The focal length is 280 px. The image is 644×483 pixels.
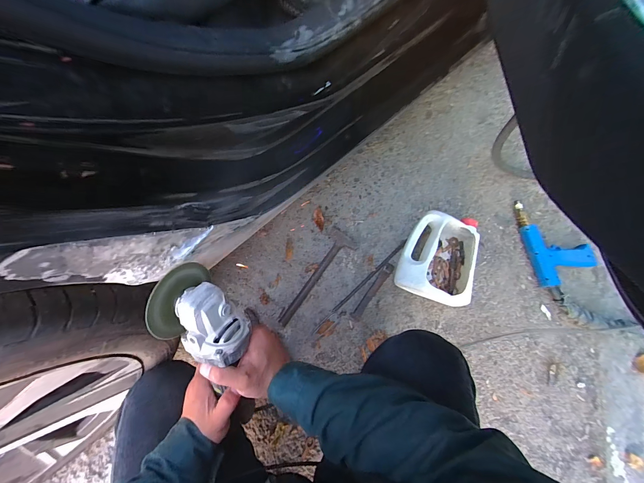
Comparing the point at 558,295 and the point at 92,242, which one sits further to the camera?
the point at 558,295

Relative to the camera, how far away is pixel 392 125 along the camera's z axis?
89.0cm

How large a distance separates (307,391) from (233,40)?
46.7cm

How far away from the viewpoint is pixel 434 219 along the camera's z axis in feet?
2.390

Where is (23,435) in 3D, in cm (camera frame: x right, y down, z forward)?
(-45.8, 29.8, 42.7)

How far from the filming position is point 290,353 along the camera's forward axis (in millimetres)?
700

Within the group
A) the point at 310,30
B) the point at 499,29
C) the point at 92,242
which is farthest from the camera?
the point at 310,30

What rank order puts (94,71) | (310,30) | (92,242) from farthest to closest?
(310,30)
(94,71)
(92,242)

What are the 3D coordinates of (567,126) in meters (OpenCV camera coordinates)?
(0.223, -0.105, 0.254)

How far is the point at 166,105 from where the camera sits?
290 millimetres

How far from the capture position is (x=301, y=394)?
1.179 feet

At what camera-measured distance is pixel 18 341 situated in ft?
0.874

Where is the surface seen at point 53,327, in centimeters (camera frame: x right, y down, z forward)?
(-28.2, 9.0, 29.3)

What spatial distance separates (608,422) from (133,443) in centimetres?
98.6

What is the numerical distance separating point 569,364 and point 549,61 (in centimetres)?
73.6

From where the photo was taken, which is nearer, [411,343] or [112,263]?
[112,263]

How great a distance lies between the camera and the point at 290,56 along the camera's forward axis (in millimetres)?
410

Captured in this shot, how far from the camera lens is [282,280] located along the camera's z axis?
0.755 m

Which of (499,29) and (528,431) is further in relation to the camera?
(528,431)

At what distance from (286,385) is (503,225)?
2.419 feet

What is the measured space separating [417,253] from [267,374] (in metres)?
0.526

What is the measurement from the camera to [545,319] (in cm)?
71.3

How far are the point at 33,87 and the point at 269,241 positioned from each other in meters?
0.588
